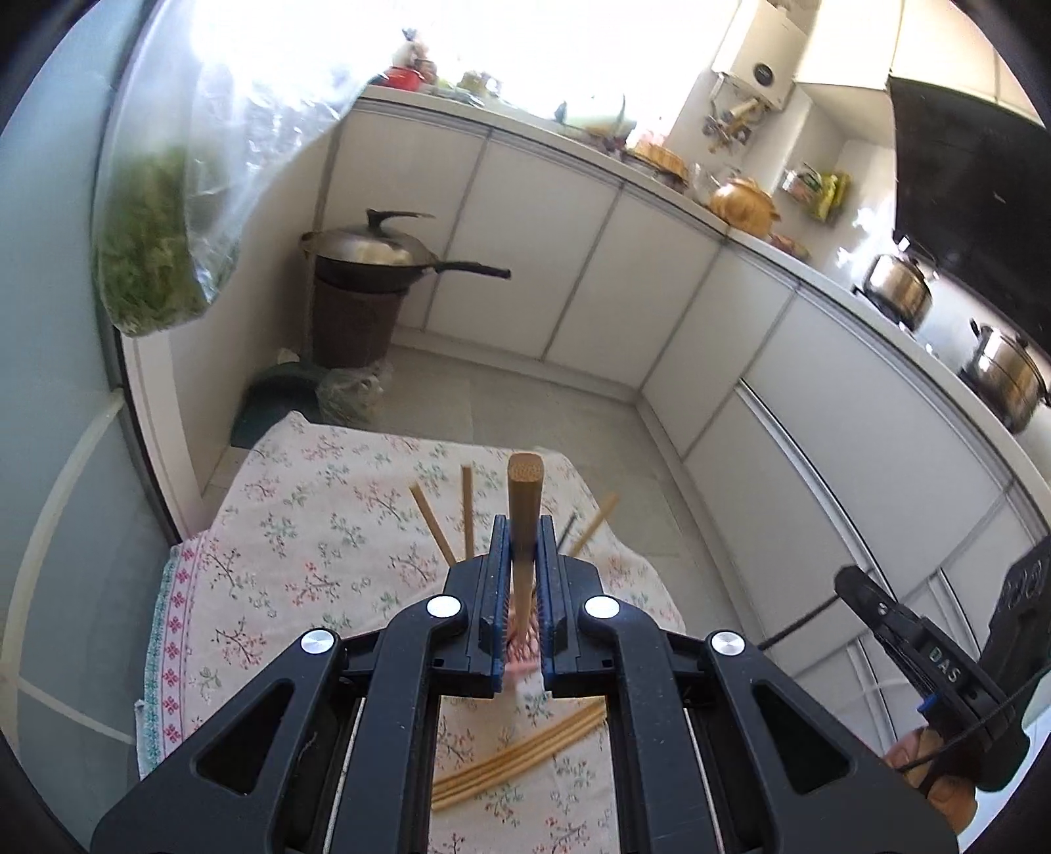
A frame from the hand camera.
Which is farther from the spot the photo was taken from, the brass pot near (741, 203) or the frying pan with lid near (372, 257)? The brass pot
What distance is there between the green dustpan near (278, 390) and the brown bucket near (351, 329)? ~23.0 centimetres
